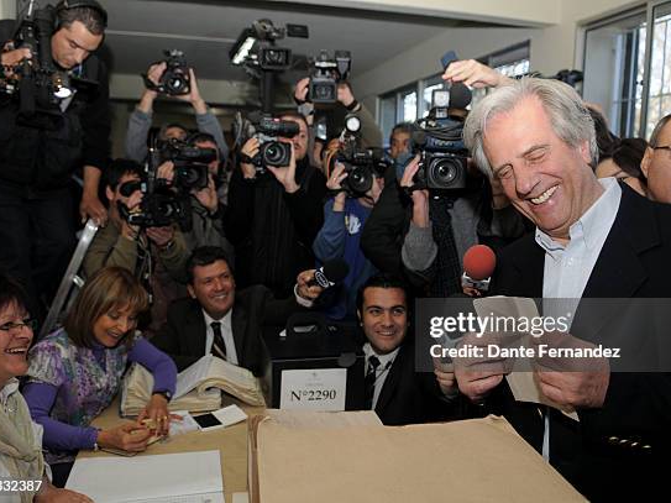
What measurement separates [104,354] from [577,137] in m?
1.54

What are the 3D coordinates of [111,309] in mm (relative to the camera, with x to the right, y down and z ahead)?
(-685, 178, 1922)

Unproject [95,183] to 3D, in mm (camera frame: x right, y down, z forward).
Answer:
(-1194, -339, 3127)

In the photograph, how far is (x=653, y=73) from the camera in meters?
3.68

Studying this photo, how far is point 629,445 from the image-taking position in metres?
0.93

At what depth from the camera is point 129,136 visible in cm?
344

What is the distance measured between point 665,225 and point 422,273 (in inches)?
42.6

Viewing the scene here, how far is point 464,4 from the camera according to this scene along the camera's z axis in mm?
4117

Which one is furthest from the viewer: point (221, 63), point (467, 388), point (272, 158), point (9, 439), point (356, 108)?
point (221, 63)

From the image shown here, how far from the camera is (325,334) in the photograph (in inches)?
72.1

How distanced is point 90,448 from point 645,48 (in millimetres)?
3672

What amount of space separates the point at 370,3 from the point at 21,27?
221 centimetres

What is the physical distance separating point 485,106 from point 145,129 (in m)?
2.63

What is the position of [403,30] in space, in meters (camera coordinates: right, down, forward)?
(0.67, -2.18, 6.13)

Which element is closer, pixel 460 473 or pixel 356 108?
pixel 460 473

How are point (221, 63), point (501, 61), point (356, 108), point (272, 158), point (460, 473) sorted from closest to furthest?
point (460, 473), point (272, 158), point (356, 108), point (501, 61), point (221, 63)

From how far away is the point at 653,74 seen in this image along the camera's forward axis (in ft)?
12.1

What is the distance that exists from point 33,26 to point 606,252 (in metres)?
2.15

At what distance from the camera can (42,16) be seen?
227 cm

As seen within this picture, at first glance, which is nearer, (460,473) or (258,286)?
(460,473)

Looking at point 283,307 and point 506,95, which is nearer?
point 506,95

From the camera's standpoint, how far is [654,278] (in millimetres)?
1024

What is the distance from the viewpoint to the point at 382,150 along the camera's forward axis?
2610 mm
